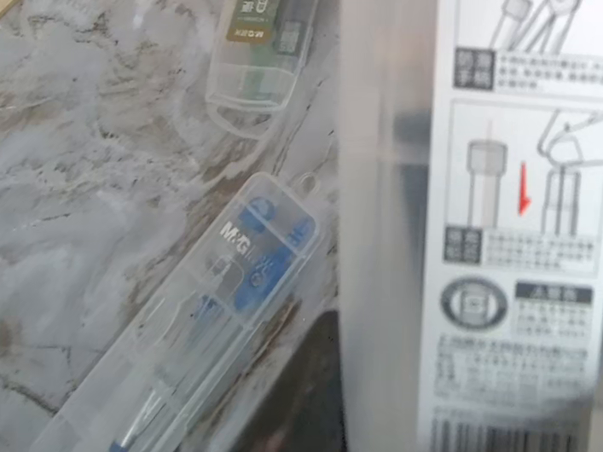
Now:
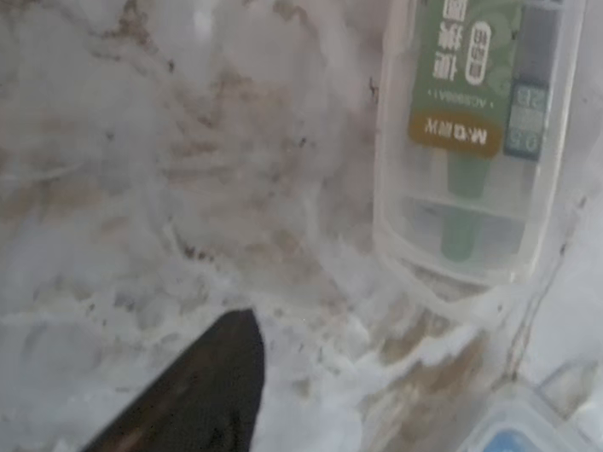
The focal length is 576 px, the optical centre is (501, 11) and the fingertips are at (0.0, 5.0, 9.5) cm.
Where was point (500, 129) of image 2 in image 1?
[272, 36]
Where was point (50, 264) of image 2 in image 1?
[22, 152]
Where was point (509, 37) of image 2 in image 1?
out of view
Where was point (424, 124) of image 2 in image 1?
[234, 32]
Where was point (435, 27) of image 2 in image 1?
out of view
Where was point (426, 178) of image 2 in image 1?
[233, 58]
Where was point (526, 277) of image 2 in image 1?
[284, 113]
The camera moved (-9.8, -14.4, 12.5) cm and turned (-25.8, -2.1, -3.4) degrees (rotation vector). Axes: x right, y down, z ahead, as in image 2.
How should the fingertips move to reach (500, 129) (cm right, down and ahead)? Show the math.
Match in image 1: (272, 36)
Lens distortion: small
With the camera's turn undone = (272, 36) rotated by (25.8, 2.1, 3.4) degrees = (283, -250)
Shift in y = -250 - 129 = -379 px
Pixels from centre = -250 - 11 = -261 px
Depth = (focal length * move down - pixels from centre * move ahead) / shift = (576 * (-14.4) - (-261) * 12.5) / (-379) = (-8294.4 - (-3262.5)) / (-379) = -5031.9 / (-379) = 13.3 cm
Right of the camera = (x - centre x) * depth / focal length = (500 - 501) * 13.3 / 576 = 0.0 cm
Down from the camera = (y - centre y) * depth / focal length = (129 - 11) * 13.3 / 576 = 2.7 cm
From the fingertips = (right, down, depth) - fingertips = (0.0, 2.7, 13.3) - (0.0, 5.0, 9.5) = (0.0, -2.3, 3.8) cm
Would the fingertips close on that exact spot? no
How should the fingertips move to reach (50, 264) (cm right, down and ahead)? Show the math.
Match in image 1: (22, 152)
Lens distortion: small
With the camera's turn undone = (22, 152) rotated by (25.8, 2.1, 3.4) degrees = (55, -140)
Shift in y = -140 - 264 = -404 px
Pixels from centre = -140 - 11 = -151 px
Depth = (focal length * move down - pixels from centre * move ahead) / shift = (576 * (-14.4) - (-151) * 12.5) / (-404) = (-8294.4 - (-1887.5)) / (-404) = -6406.9 / (-404) = 15.9 cm
Right of the camera ~ -12.5 cm
Down from the camera ~ 6.5 cm
From the fingertips = (right, down, depth) - fingertips = (-12.5, 6.5, 15.9) - (0.0, 5.0, 9.5) = (-12.5, 1.5, 6.4) cm
Would the fingertips close on that exact spot? no
